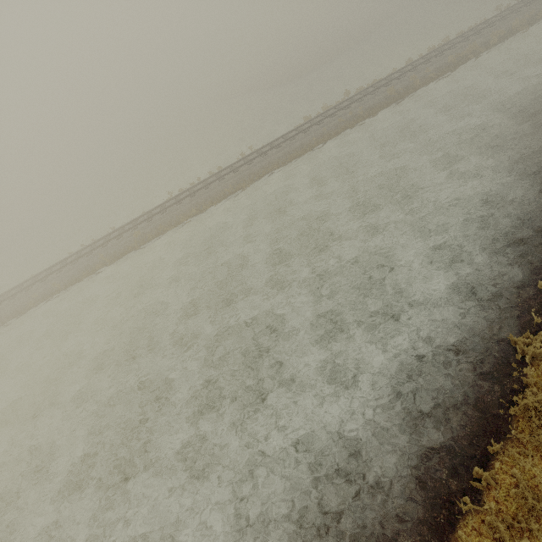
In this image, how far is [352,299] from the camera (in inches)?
407

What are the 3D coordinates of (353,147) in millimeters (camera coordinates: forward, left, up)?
(19859, -6051, 9030)

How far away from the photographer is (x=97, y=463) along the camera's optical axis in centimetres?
966

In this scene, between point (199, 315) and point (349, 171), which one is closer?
point (199, 315)

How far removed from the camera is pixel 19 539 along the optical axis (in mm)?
8828

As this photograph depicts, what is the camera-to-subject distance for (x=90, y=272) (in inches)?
846

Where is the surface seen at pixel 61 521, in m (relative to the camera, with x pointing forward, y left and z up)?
(8.70, 6.73, -8.04)

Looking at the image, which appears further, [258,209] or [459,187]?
[258,209]

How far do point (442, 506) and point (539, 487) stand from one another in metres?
1.81

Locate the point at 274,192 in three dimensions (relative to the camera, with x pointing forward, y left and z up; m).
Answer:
(19.80, -0.28, 5.72)

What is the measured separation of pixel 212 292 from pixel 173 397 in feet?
17.5

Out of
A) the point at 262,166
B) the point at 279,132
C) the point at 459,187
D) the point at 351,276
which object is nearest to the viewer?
the point at 351,276

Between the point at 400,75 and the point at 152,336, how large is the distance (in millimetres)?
29428

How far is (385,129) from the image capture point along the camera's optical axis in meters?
19.9

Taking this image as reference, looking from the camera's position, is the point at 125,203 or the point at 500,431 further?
the point at 125,203

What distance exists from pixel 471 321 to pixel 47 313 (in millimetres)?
26354

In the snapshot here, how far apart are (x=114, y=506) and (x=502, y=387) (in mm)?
11462

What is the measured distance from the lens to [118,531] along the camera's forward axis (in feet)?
25.7

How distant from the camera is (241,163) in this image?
24.5m

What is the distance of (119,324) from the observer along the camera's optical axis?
1559 cm

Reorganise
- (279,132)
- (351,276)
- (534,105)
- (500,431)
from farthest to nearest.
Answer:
(279,132)
(534,105)
(351,276)
(500,431)

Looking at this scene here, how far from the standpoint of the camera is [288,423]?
805cm
